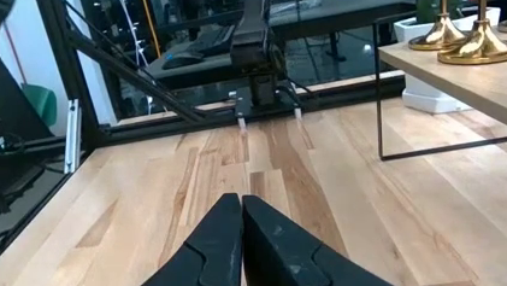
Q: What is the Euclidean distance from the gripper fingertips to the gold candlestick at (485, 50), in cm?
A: Around 34.0 cm to the gold candlestick at (485, 50).
